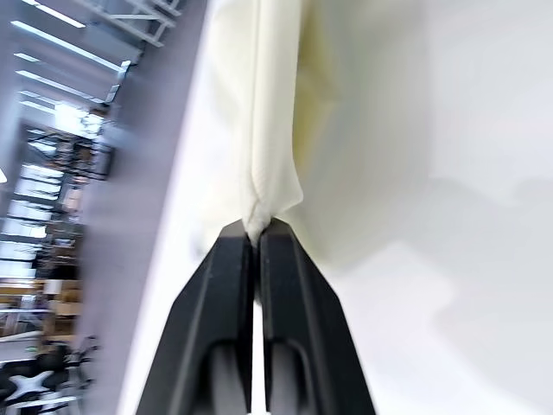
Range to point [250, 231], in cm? About 7.4 cm.
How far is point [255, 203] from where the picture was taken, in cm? About 7.7 cm.
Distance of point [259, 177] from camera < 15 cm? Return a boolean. True
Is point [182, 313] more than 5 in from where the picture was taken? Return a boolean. False
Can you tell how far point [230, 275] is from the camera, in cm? About 6.4 cm.
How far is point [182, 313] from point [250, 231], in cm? About 2.7 cm.
